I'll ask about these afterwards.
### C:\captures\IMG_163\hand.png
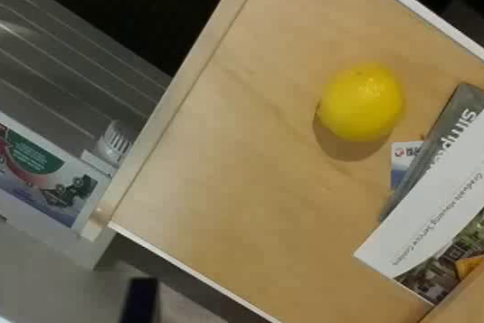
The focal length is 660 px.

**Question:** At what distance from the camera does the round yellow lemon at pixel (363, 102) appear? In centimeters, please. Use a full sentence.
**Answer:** From where the picture was taken, the round yellow lemon at pixel (363, 102) is about 57.0 cm away.

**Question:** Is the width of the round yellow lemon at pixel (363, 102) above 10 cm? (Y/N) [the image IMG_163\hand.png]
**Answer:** N.

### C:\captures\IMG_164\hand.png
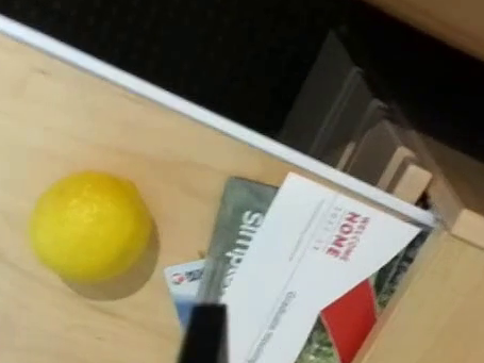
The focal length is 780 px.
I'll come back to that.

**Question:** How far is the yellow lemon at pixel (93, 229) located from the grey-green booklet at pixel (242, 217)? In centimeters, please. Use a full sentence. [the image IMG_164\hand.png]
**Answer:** The distance from the yellow lemon at pixel (93, 229) to the grey-green booklet at pixel (242, 217) is 10.1 cm.

